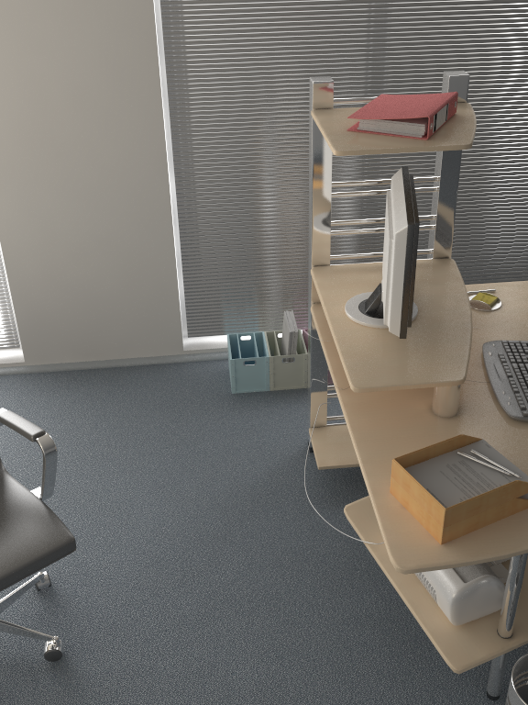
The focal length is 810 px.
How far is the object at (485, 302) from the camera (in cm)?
311.6
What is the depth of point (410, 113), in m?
2.551
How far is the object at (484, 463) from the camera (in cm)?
217.4
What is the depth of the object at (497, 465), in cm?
217.1
